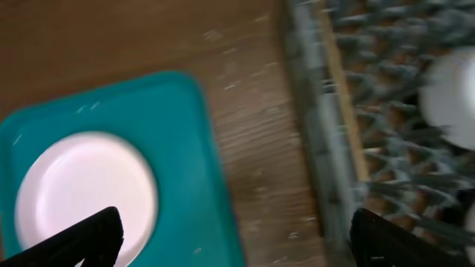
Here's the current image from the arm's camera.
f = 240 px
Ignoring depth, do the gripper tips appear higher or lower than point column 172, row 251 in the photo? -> higher
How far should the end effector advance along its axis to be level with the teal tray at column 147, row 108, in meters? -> 0.249 m
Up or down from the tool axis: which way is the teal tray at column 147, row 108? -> down
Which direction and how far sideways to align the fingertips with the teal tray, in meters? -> 0.125 m to the left
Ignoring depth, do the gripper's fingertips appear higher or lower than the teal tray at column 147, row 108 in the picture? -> lower
